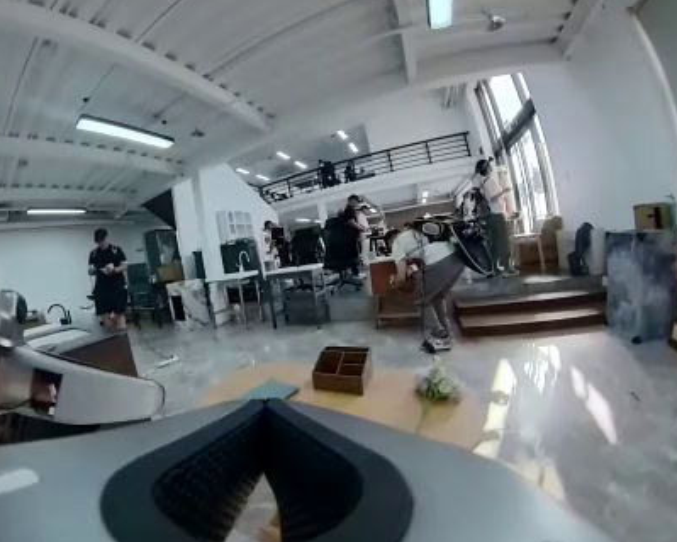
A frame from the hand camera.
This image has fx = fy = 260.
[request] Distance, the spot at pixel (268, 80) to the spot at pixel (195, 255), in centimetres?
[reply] 317.1 centimetres
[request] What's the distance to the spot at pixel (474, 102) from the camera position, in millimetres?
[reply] 5465 millimetres
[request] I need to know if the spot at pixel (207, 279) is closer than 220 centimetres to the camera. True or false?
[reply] false
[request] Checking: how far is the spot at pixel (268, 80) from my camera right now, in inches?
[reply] 88.3 inches
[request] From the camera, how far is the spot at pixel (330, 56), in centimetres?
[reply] 210.4 centimetres
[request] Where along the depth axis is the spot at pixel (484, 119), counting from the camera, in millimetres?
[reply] 5482 millimetres
